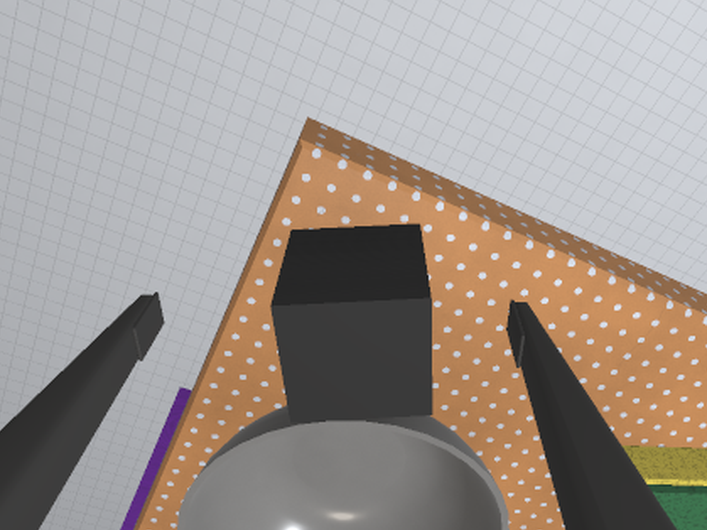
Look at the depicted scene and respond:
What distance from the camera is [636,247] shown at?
36.06 inches

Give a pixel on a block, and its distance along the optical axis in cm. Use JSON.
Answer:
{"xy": [355, 323], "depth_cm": 18.1}

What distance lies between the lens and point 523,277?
22.8 cm

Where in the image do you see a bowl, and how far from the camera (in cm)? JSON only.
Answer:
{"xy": [343, 520], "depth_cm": 29.9}

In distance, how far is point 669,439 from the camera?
27.4cm

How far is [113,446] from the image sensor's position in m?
1.189

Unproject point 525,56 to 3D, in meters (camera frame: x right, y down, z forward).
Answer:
(0.240, -0.289, 0.764)

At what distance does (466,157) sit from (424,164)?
0.064m

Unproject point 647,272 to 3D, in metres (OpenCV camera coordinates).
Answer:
(0.133, 0.003, 0.250)

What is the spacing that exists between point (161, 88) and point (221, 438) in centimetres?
65.6

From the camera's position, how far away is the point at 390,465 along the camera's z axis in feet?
0.924

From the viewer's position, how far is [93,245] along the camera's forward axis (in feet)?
3.114

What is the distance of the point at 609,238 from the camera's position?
2.984 feet

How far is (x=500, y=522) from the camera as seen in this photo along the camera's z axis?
0.792 feet
